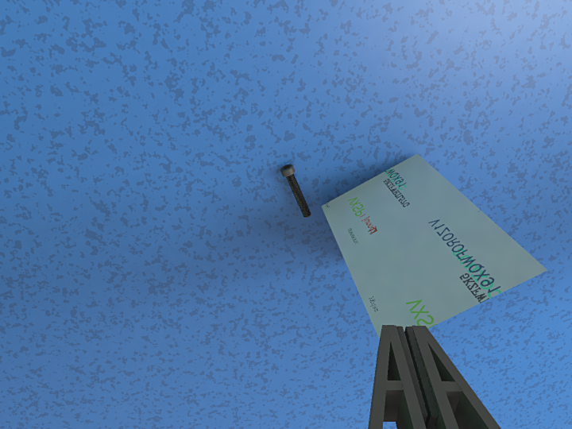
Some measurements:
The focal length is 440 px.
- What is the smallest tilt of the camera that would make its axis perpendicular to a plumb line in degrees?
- 61°
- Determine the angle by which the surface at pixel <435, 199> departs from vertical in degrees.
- 0°
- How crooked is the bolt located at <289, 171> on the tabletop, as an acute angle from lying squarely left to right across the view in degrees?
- 68°
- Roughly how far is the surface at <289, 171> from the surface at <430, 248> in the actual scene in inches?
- 3 in
